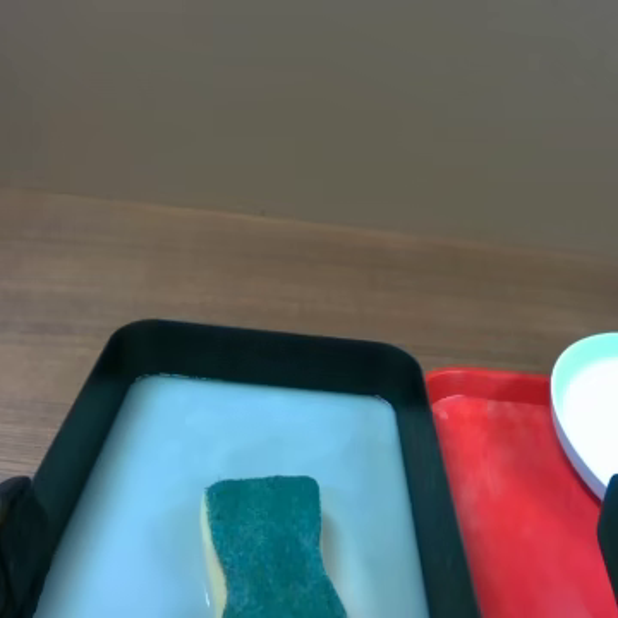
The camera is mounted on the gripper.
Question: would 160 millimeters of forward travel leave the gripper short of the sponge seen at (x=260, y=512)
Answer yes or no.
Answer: No.

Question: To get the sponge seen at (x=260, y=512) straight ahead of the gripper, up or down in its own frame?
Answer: Down.

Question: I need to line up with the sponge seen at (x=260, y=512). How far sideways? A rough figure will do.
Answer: Left by 3 centimeters.

